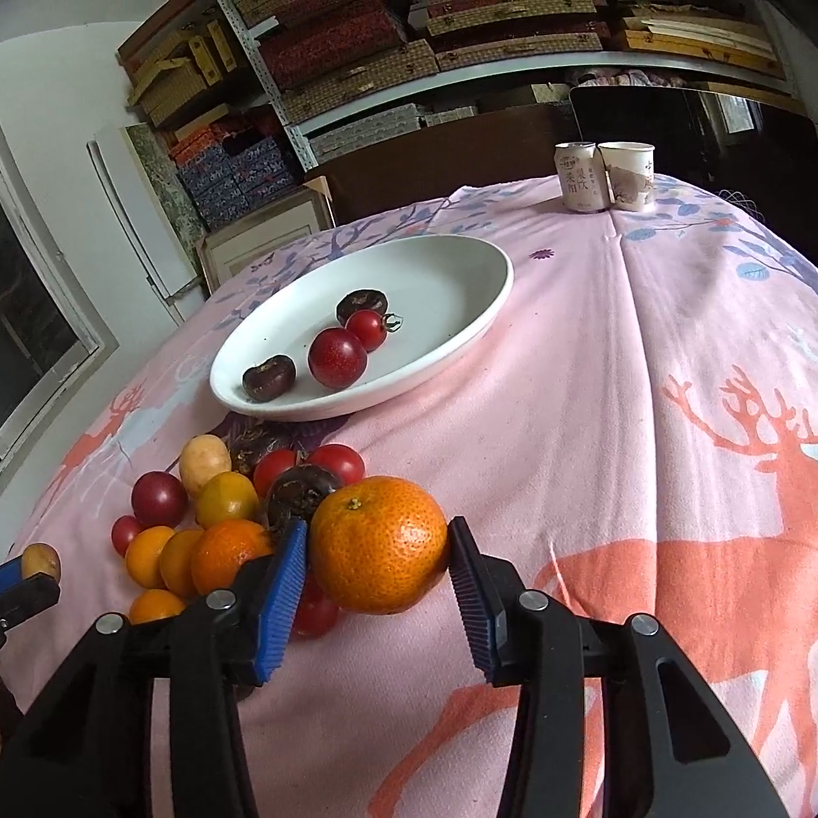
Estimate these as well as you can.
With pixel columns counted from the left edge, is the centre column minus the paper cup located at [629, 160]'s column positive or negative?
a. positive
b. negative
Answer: b. negative
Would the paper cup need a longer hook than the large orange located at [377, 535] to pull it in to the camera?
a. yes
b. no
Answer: a. yes
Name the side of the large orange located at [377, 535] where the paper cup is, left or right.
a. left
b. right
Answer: b. right
